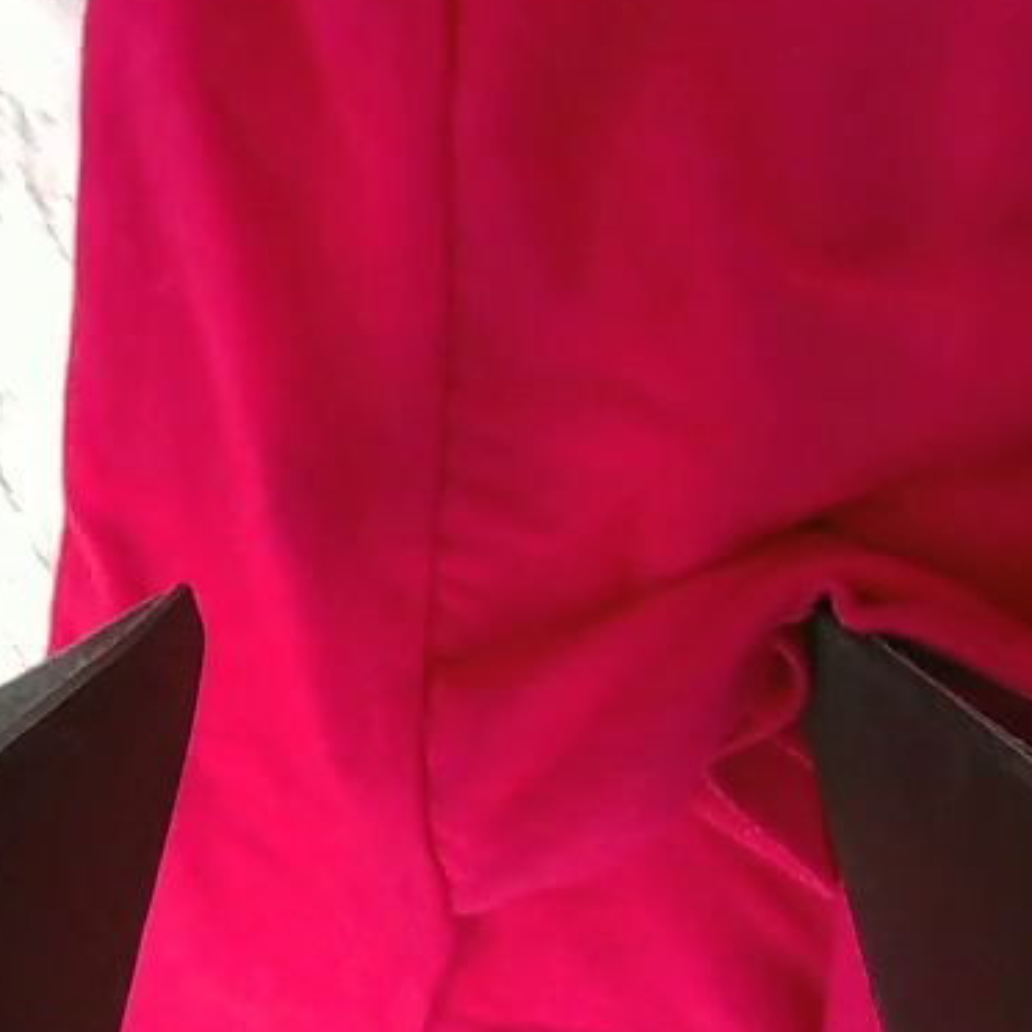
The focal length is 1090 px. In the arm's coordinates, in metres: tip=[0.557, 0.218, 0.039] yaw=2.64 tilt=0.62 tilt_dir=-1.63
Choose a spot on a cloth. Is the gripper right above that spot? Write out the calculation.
Cloth: pixel (651, 231)
Where the gripper would land: (518, 584)
Offset right in the image: about 0.018 m
Offset up in the image: about 0.052 m
Image right, in the arm's axes = (cos(yaw), sin(yaw)) = (cos(2.64), sin(2.64)) = (-0.877, 0.481)
Image up, in the arm's axes = (-sin(yaw), cos(yaw)) = (-0.481, -0.877)
Move = offset right * image right + offset up * image up = 0.018 * (-0.877, 0.481) + 0.052 * (-0.481, -0.877) = (-0.041, -0.037) m
Goal = tip + move = (0.557, 0.218) + (-0.041, -0.037) = (0.516, 0.181) m
Distance to move = sqrt((-0.041)^2 + (-0.037)^2) = 0.055 m
Lined up (within 0.02 m)? 0.055 >= 0.02, so no
